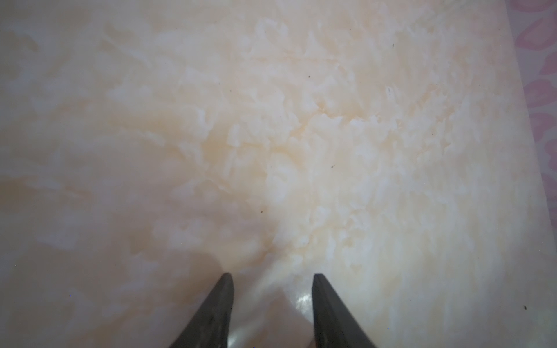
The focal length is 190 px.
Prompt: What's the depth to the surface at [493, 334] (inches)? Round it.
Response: 8 inches.

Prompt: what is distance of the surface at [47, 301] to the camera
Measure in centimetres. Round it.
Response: 6 centimetres.

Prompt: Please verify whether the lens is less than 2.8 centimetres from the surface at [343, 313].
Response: No.

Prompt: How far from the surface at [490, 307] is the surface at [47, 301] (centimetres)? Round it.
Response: 35 centimetres.

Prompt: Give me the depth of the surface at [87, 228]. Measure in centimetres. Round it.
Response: 7 centimetres.

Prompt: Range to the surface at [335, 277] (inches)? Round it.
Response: 5 inches.

